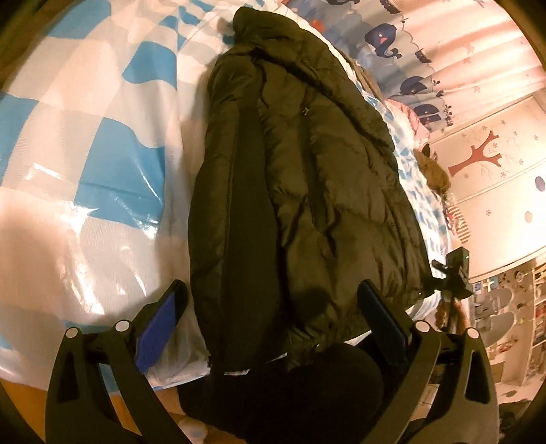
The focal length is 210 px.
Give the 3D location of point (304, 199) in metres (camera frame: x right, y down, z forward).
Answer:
(0.024, -0.017, 0.150)

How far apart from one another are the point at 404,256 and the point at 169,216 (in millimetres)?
278

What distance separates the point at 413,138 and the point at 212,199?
1.586 meters

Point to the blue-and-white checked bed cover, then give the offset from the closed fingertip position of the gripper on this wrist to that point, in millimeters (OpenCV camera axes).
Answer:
[102,164], offset (-82, -64, -55)

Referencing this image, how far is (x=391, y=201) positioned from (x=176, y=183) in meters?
0.293

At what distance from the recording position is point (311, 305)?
114 mm

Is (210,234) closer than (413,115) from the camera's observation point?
Yes

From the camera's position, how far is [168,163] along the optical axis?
0.348 ft

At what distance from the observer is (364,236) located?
16.7 centimetres

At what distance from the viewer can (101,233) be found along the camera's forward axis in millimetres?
75

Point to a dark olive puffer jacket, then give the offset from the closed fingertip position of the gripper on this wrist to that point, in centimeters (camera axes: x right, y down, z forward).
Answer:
[307, 191], offset (2.8, -5.9, 2.7)

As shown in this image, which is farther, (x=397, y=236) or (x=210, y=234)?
(x=397, y=236)

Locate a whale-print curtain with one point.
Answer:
[393, 41]

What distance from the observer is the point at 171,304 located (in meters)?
0.084

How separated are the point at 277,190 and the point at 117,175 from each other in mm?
96

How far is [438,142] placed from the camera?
4.420 ft

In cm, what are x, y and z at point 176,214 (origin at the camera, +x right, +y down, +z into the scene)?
(-5.3, -0.5, 11.0)

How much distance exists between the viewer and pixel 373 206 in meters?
0.209

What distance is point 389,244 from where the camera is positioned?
0.682 feet

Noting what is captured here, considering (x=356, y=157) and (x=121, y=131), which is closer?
(x=121, y=131)
